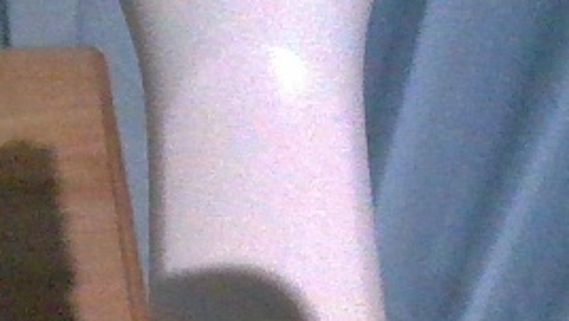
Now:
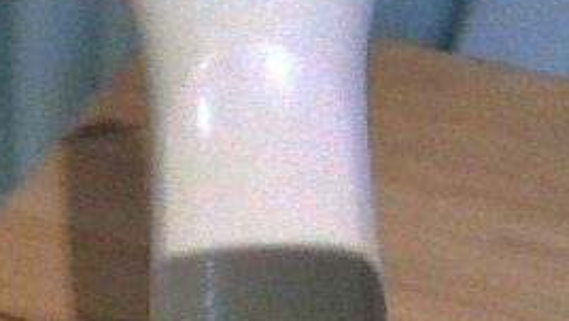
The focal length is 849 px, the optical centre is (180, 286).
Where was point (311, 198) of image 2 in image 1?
moved
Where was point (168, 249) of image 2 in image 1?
moved
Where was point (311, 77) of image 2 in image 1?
moved
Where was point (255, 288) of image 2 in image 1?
moved
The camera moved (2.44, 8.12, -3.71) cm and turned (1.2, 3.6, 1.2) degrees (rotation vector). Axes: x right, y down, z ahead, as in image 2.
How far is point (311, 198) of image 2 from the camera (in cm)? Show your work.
Match in image 1: it moved, so can't triangulate
Estimated depth ≈ 8.1 cm
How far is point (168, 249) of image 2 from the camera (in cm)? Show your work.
Match in image 1: it moved, so can't triangulate
Estimated depth ≈ 8.2 cm
